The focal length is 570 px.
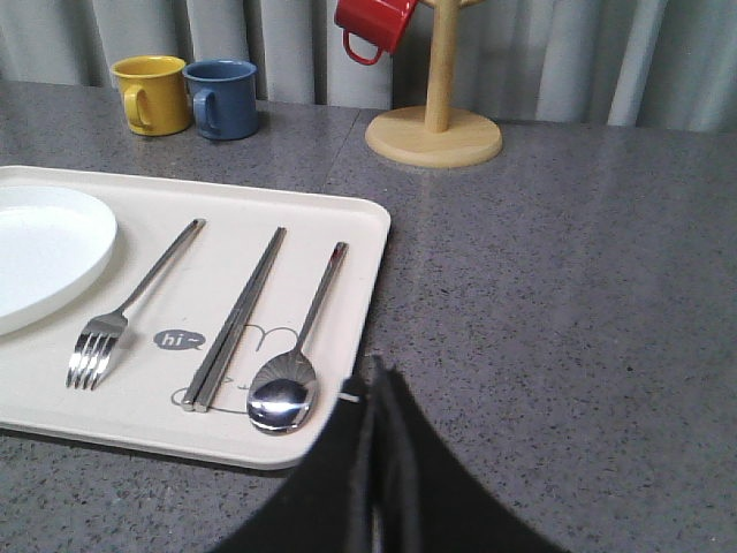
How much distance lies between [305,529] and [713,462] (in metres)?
0.299

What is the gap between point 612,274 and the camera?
423 millimetres

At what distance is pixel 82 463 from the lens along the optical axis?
28.5 cm

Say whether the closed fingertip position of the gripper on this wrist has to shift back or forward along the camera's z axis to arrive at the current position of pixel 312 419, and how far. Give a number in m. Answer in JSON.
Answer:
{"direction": "forward", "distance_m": 0.191}

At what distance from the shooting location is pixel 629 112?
661mm

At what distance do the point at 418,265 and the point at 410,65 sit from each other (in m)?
0.356

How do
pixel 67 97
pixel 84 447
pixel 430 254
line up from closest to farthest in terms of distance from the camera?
pixel 84 447
pixel 430 254
pixel 67 97

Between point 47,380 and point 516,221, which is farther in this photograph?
point 516,221

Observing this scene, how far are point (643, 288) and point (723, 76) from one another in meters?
0.366

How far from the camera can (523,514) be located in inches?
10.45

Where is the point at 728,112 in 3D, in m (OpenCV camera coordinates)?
(0.412, -0.171, 0.649)

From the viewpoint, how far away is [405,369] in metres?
0.340

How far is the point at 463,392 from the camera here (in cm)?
32.6

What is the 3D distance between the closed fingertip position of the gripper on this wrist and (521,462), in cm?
20.0

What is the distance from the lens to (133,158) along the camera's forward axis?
1.878 ft

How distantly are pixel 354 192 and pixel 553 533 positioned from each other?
337 millimetres

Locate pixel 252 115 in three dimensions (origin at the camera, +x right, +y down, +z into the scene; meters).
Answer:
(-0.123, -0.161, 0.621)

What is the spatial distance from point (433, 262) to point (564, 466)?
184 mm

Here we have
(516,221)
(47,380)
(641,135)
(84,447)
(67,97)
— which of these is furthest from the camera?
(67,97)

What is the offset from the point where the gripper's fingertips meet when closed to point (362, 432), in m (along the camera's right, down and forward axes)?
(-0.003, -0.006, -0.028)

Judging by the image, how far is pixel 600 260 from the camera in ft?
1.435

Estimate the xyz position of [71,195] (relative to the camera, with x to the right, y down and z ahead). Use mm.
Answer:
(-237, -55, 462)

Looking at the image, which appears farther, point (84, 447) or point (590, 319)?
point (590, 319)

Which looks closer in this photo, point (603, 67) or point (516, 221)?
point (516, 221)

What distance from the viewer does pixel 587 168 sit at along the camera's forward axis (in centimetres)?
57.3

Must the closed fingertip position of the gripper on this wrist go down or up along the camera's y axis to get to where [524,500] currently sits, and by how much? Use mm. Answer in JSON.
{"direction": "down", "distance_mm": 81}

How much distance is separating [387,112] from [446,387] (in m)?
0.415
